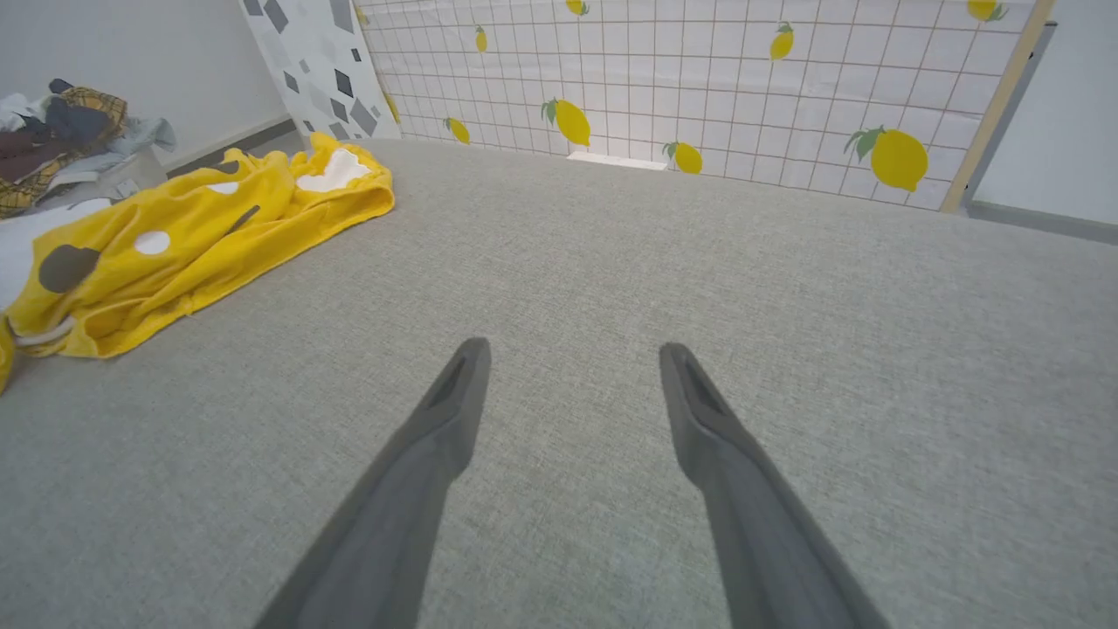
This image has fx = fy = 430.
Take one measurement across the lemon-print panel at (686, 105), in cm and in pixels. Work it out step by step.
Actual span ≈ 117.3 cm
Endpoints: (397, 105), (987, 105)
Span in pixels = 987 - 397 = 590 px
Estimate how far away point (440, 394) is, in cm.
9.0
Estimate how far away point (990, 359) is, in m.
0.169
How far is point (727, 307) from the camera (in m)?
0.203
